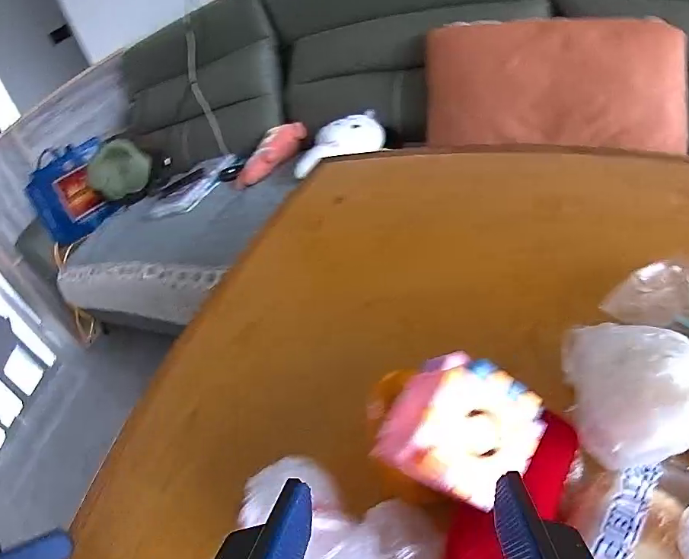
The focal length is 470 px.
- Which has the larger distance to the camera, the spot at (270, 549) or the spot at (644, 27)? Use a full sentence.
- Of the spot at (270, 549) and the spot at (644, 27), the one farther from the camera is the spot at (644, 27).
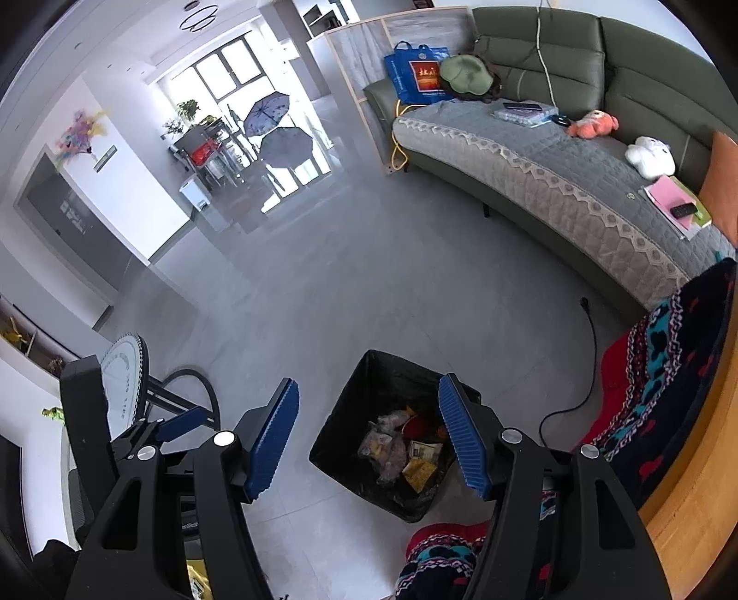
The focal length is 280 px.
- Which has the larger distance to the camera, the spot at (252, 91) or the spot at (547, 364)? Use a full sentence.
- Of the spot at (252, 91) and the spot at (547, 364), the one farther from the camera is the spot at (252, 91).
